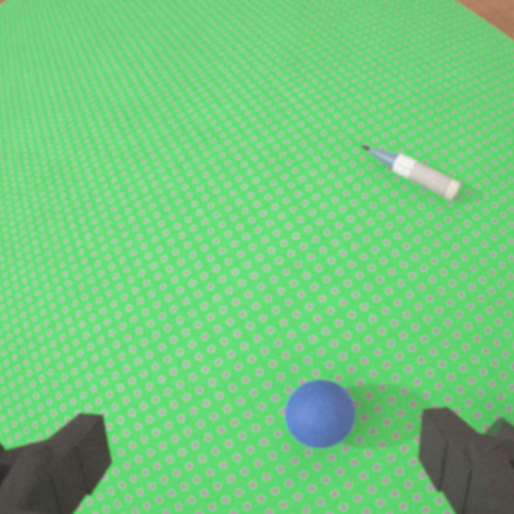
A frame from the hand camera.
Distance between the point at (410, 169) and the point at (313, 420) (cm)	20.5
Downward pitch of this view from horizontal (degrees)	62
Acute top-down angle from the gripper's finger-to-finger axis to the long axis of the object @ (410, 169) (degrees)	36
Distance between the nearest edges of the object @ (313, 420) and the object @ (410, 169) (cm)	16.9
